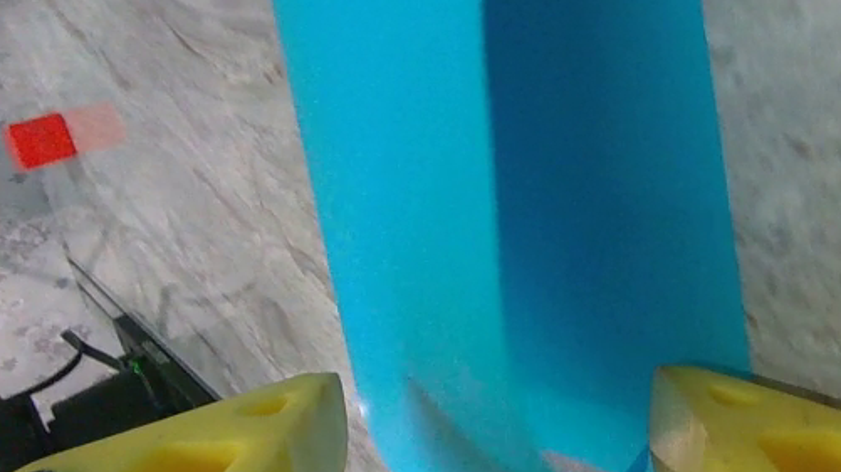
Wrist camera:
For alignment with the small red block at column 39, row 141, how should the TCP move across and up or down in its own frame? Left by 28.4 centimeters; down by 9.7 centimeters.
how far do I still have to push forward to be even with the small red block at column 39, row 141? Approximately 30.5 centimeters.
